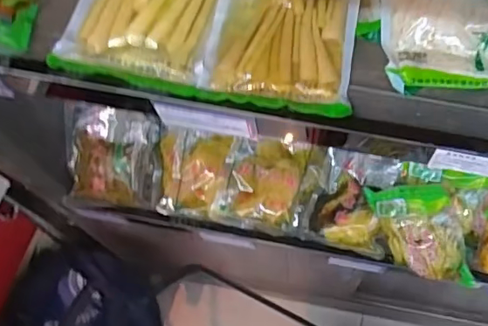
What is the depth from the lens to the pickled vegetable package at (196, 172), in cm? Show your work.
Opposite edges: (196, 131), (196, 216)
True size across the view: about 15.4 cm
Size in the image = 216 - 131 = 85 px
Focal length: about 510 px
Distance from the camera = focal length * true size / size in the image = 510 * 15.4 / 85 = 92.4 cm
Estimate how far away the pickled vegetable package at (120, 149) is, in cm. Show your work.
Opposite edges: (114, 107), (114, 205)
True size across the view: about 17.3 cm
Size in the image = 205 - 107 = 98 px
Distance from the camera = focal length * true size / size in the image = 510 * 17.3 / 98 = 90.0 cm
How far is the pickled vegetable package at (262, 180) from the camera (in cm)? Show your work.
Opposite edges: (296, 142), (260, 231)
True size across the view: about 17.5 cm
Size in the image = sqrt((296 - 260)^2 + (231 - 142)^2) = 96 px
Distance from the camera = focal length * true size / size in the image = 510 * 17.5 / 96 = 93.0 cm
